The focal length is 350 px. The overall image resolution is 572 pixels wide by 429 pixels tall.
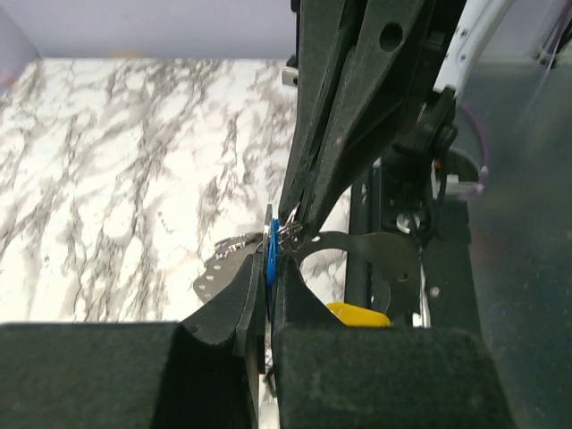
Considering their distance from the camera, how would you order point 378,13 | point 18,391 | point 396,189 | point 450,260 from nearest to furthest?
point 18,391
point 378,13
point 450,260
point 396,189

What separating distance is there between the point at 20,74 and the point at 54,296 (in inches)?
22.23

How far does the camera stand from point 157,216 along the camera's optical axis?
0.513 m

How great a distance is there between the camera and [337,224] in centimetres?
48.0

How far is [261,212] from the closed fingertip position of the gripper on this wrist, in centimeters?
35.5

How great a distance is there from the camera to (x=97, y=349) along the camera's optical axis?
0.032m

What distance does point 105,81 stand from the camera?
2.289 feet

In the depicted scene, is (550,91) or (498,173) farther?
(550,91)

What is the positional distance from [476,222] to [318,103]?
1.331 ft

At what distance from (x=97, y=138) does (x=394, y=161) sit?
1.655ft

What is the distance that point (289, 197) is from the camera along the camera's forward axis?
14.5cm

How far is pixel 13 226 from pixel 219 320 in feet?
1.976

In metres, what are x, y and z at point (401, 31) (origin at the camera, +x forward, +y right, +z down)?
(0.125, 0.041, -0.068)

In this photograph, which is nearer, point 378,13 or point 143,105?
point 378,13

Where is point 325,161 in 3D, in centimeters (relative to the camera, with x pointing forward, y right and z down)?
(14.0, 1.5, -2.3)

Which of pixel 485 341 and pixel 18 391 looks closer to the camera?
pixel 18 391

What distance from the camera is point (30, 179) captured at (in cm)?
57.5

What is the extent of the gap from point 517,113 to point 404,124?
50.3 cm

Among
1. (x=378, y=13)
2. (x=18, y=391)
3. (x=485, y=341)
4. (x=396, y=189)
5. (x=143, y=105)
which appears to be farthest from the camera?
(x=143, y=105)

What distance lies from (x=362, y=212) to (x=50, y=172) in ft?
1.683

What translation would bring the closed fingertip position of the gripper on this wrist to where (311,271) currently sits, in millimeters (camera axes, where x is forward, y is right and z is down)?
(298, 35, 48)

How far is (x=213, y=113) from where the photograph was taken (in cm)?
62.0

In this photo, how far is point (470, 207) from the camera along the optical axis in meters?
0.475

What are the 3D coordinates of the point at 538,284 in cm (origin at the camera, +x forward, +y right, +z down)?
(41.2, 29.7, 7.8)

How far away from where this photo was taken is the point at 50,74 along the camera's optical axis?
728mm

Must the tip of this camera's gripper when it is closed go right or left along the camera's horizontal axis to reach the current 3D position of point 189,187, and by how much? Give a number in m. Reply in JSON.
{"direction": "left", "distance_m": 0.146}

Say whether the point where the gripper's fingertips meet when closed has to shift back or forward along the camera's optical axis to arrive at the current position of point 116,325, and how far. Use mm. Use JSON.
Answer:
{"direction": "back", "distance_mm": 116}
